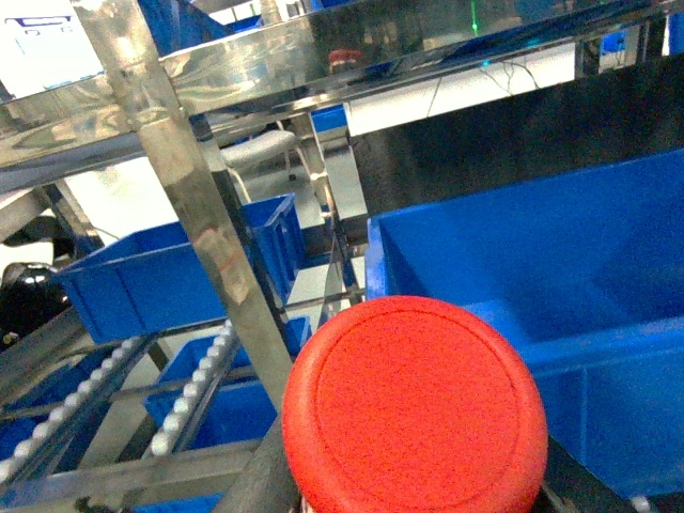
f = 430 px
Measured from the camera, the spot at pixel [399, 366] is 66mm away.
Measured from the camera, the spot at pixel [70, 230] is 1099mm away.
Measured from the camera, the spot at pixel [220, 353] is 748mm away.
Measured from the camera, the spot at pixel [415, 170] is 576mm away.
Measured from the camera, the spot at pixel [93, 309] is 874mm away.
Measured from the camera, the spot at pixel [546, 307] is 594mm away.
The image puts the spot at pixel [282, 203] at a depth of 997mm.
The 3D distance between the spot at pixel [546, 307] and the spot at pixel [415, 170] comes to 260mm.
